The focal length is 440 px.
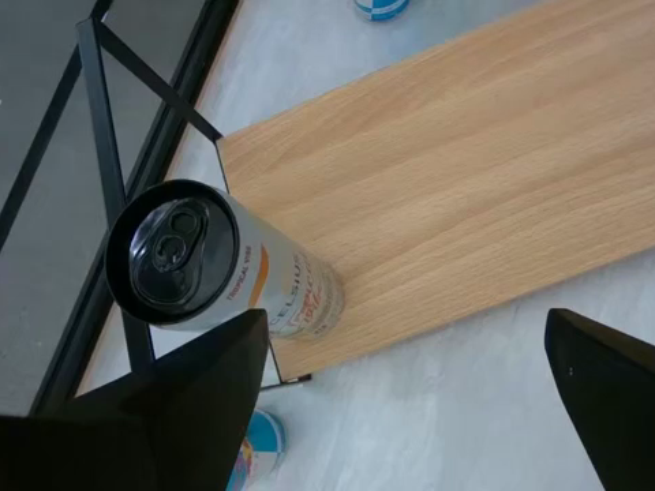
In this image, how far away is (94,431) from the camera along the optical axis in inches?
2.06

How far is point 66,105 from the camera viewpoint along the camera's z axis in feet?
5.212

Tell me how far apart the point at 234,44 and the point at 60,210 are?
4.284 ft

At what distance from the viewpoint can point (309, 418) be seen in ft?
1.115

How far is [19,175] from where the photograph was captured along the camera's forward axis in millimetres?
1565

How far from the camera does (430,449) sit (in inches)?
12.23

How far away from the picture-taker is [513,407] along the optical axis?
0.987 ft

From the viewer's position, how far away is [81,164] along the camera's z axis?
4.968ft

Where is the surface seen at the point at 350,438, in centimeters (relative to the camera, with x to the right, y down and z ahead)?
(1.7, 14.5, 32.8)

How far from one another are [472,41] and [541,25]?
0.163ft

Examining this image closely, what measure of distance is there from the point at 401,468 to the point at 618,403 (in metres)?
0.274

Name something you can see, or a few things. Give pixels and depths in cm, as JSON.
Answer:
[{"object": "tall white can", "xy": [224, 280], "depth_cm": 15.9}]

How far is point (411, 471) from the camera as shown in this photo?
1.020 feet

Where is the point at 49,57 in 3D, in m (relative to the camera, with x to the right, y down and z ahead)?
(-1.009, -0.685, 1.686)

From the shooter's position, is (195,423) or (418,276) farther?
(418,276)

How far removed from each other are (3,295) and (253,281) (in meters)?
1.657

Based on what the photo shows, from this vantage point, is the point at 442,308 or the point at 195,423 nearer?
the point at 195,423

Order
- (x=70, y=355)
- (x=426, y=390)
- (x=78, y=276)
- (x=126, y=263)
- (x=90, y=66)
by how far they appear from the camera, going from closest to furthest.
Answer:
(x=126, y=263)
(x=90, y=66)
(x=426, y=390)
(x=70, y=355)
(x=78, y=276)
